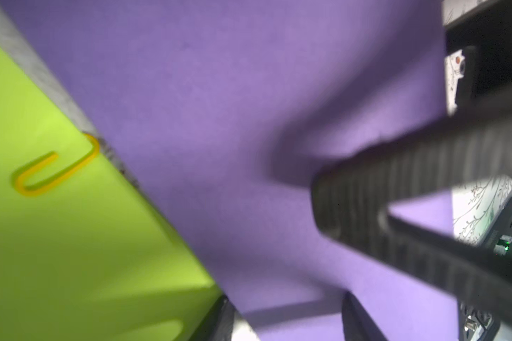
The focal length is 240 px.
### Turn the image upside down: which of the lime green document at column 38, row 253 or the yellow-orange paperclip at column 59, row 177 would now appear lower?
the yellow-orange paperclip

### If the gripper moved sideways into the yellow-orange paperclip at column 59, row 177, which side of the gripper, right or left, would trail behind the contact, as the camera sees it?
right

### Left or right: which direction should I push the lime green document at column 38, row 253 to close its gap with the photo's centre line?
right

